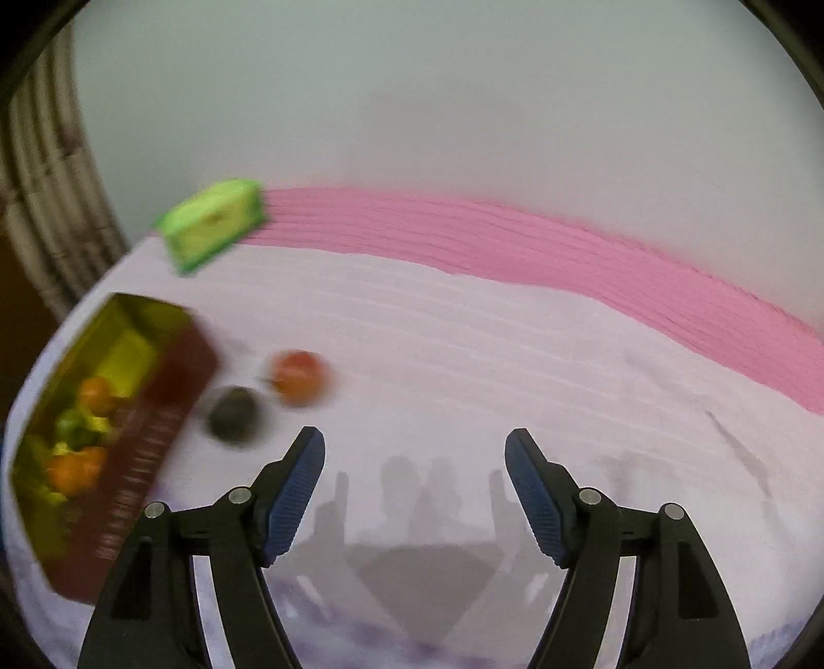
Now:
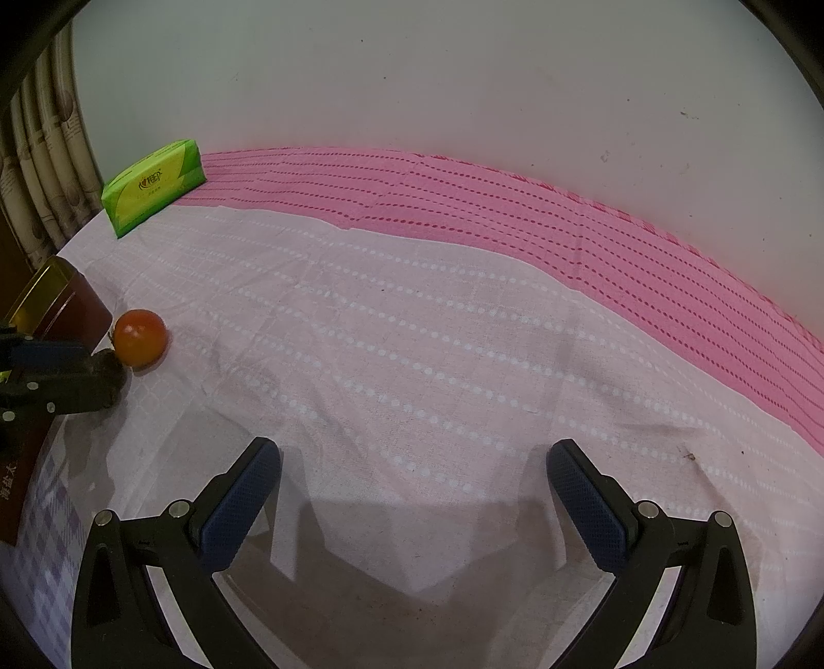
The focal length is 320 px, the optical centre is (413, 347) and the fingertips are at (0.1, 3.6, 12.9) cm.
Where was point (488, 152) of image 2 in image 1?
[534, 200]
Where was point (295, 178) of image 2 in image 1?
[375, 223]
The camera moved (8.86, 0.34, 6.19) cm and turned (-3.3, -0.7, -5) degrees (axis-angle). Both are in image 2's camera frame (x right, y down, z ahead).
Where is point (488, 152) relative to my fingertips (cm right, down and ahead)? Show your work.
In image 1: (534, 200)
Lens distortion: too large to triangulate
Depth by eye ≈ 24.9 cm
Right of the camera ≈ 6.9 cm
Down from the camera ≈ -18.0 cm
From the fingertips = (right, down, depth) - fingertips = (6.9, -18.0, 24.9) - (0.1, 3.6, 12.9) = (6.8, -21.6, 12.0) cm
Would the fingertips close on that exact spot? no
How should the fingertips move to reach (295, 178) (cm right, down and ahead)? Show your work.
In image 1: (375, 223)
Lens distortion: too large to triangulate
Depth by eye ≈ 25.7 cm
Right of the camera ≈ -11.2 cm
Down from the camera ≈ -16.1 cm
From the fingertips = (right, down, depth) - fingertips = (-11.2, -16.1, 25.7) - (0.1, 3.6, 12.9) = (-11.3, -19.7, 12.8) cm
Would the fingertips close on that exact spot? no
